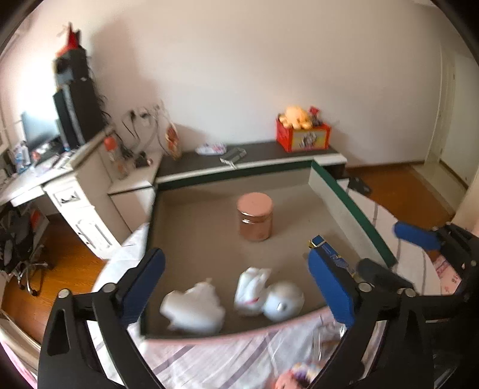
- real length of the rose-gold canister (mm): 65
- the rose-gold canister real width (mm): 41
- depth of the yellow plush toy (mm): 968
